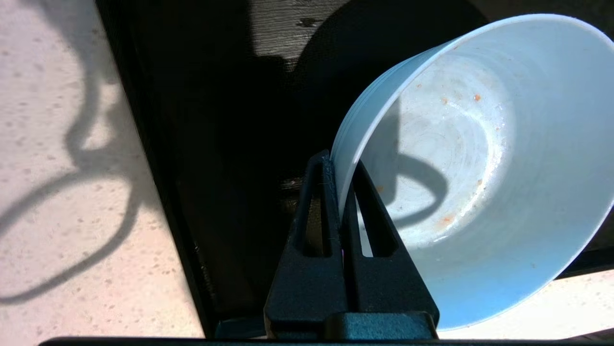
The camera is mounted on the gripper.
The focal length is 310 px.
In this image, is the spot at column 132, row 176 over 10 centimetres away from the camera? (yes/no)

yes

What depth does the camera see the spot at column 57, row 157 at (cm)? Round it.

roughly 16 centimetres

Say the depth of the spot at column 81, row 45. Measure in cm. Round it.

roughly 14 centimetres

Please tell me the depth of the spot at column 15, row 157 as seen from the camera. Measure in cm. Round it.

roughly 15 centimetres

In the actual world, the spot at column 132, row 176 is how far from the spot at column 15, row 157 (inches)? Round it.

roughly 2 inches

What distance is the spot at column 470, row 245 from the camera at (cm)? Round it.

roughly 18 centimetres

